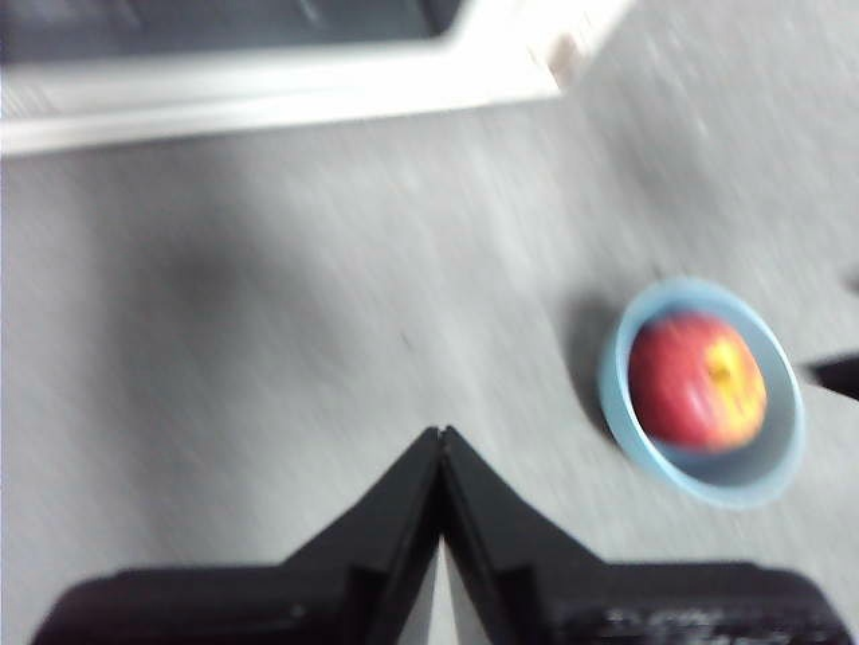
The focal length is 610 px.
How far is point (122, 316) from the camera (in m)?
0.316
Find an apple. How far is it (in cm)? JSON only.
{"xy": [694, 379], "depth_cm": 33.8}
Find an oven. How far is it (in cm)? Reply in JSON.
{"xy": [295, 79], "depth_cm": 32.5}
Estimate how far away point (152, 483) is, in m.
0.297
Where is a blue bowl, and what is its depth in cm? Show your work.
Location: (773, 466)
Opposite edges: (608, 339), (803, 442)
Span in pixels = sqrt((803 - 608)^2 + (442 - 339)^2) = 221 px
Real span: about 12.4 cm
Distance = focal length * real span / span in pixels = 610 * 12.4 / 221 = 34.2 cm
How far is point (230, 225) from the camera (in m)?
0.348
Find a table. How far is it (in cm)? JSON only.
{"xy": [269, 336], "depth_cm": 33.5}
